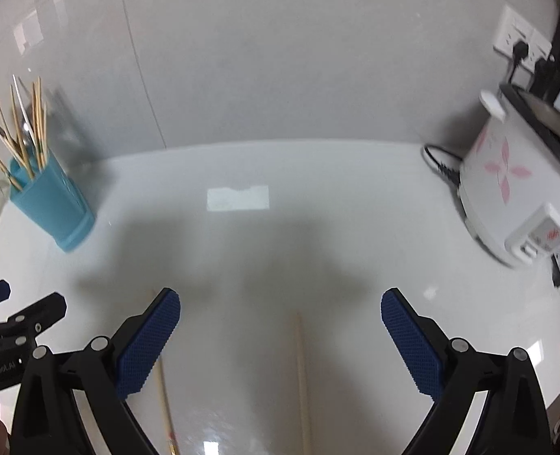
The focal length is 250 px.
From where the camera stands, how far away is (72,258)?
27.5 centimetres

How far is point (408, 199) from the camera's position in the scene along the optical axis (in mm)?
336

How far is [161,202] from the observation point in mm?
327

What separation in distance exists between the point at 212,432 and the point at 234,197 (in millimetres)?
287

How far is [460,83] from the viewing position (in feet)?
0.91

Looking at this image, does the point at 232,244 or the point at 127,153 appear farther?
the point at 127,153

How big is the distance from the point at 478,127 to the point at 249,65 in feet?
1.44

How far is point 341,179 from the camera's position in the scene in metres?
0.35

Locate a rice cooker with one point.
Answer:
(521, 185)

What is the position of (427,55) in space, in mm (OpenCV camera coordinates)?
(209, -244, 248)

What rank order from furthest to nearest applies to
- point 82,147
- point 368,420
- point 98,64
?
point 82,147 > point 98,64 > point 368,420

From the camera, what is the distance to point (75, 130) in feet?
0.99

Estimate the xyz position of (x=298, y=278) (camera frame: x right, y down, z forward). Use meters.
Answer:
(0.021, 0.056, 0.275)

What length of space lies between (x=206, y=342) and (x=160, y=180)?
246 millimetres

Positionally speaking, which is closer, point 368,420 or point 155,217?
point 368,420

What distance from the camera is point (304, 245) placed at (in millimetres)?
296

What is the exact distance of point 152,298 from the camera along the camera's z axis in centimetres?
25.7

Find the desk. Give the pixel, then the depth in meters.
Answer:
[236, 242], 0.297 meters

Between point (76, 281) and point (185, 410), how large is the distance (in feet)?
0.74
